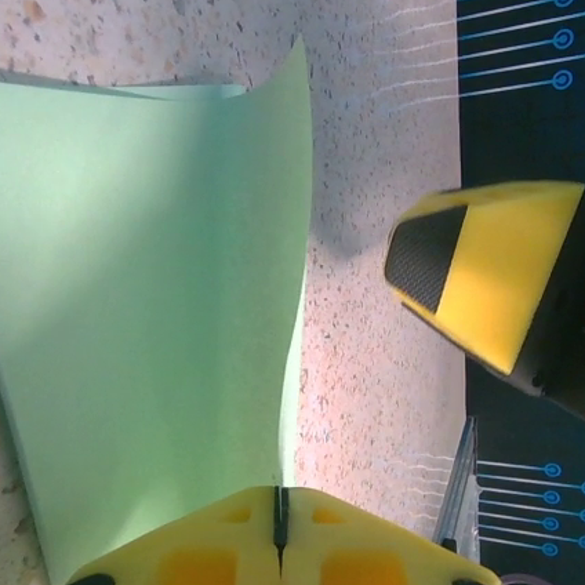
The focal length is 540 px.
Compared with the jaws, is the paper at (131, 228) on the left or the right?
Left

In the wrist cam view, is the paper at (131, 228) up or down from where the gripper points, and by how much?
4.3 cm up

